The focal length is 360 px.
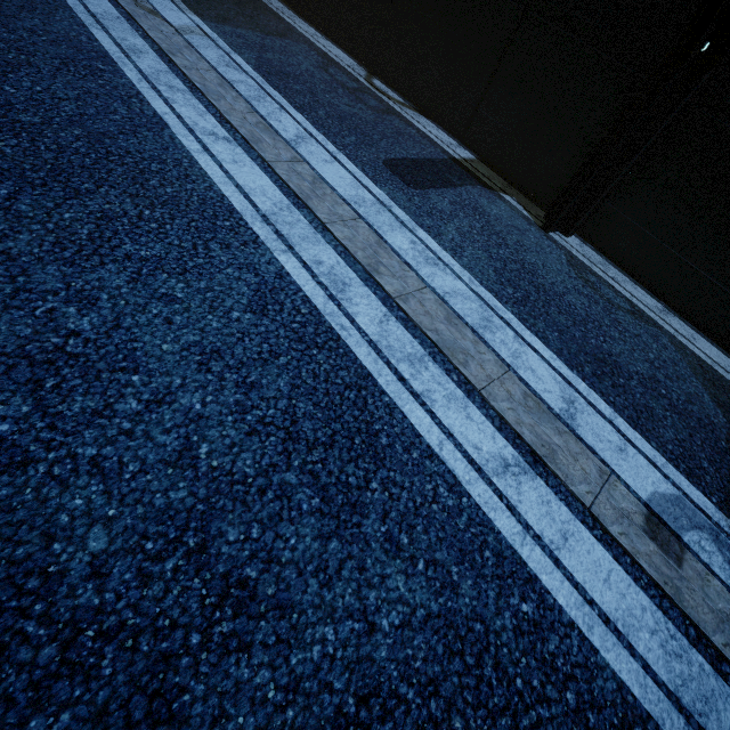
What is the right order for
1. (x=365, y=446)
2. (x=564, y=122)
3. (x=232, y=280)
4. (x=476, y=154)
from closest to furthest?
(x=365, y=446) < (x=232, y=280) < (x=564, y=122) < (x=476, y=154)

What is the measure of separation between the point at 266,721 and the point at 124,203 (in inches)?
151

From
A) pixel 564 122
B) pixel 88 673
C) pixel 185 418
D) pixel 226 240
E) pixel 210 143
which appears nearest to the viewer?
pixel 88 673

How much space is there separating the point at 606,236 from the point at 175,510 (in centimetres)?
759

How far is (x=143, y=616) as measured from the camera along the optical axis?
5.52 ft

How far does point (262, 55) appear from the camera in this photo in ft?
22.6

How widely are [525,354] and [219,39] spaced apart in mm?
7718

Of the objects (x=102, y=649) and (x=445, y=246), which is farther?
(x=445, y=246)

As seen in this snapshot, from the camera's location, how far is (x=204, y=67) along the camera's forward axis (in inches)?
220

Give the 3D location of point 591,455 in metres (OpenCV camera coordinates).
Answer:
(2.05, 0.82, 3.30)

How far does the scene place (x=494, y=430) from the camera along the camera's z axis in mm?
3158

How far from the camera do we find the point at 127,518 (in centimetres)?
188

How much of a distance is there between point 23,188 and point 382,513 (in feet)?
12.5

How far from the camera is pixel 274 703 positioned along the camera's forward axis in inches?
65.2

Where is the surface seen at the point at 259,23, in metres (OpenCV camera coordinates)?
(-2.33, -7.55, 8.07)

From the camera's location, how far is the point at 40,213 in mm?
2875

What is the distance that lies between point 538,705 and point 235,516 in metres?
1.97

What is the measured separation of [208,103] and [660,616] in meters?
7.29

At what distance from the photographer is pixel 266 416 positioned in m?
2.48

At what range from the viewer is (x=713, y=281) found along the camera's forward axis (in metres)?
5.65

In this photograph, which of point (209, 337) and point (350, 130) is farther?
point (350, 130)

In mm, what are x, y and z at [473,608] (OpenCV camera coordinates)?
(654, 1462, 2191)

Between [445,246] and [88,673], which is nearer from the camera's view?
[88,673]
